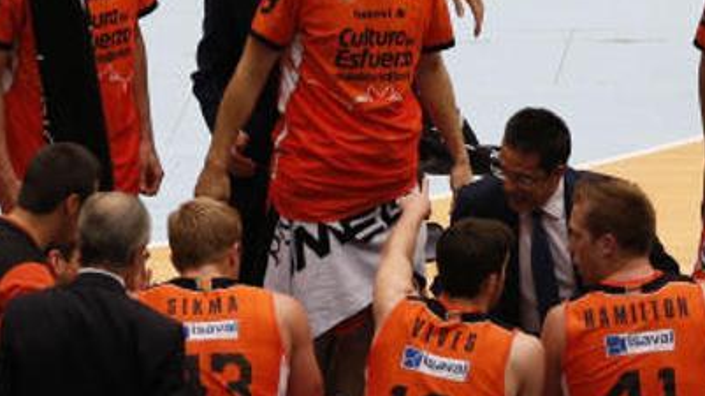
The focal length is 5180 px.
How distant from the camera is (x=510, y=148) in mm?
16506

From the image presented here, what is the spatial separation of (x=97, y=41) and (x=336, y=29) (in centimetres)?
141

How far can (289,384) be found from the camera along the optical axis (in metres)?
15.3

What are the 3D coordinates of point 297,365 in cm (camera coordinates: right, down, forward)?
(-16, 49, 1517)

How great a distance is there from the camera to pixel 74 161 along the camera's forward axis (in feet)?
46.9

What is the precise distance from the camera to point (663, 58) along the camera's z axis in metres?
28.6

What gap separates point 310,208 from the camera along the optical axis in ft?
60.1

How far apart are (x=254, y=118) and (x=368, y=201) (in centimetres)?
156

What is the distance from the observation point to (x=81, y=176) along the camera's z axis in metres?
14.3

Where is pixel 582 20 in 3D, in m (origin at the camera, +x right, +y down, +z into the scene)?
(1.33, -1.02, 29.88)

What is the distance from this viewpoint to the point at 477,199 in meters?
16.9

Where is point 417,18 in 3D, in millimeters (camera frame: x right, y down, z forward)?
(225, -619, 17916)

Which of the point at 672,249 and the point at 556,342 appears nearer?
the point at 556,342

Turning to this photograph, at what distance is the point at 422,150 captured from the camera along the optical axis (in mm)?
21412

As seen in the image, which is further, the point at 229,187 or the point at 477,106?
the point at 477,106

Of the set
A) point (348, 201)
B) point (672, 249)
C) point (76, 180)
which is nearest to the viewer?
point (76, 180)

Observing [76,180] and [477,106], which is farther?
[477,106]

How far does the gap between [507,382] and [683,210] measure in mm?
9424

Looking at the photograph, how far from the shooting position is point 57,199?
565 inches

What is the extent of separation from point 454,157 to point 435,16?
29.3 inches

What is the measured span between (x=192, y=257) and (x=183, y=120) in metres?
12.0

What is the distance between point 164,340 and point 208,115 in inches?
267

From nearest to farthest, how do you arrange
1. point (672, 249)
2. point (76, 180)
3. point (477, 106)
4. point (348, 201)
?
point (76, 180) → point (348, 201) → point (672, 249) → point (477, 106)
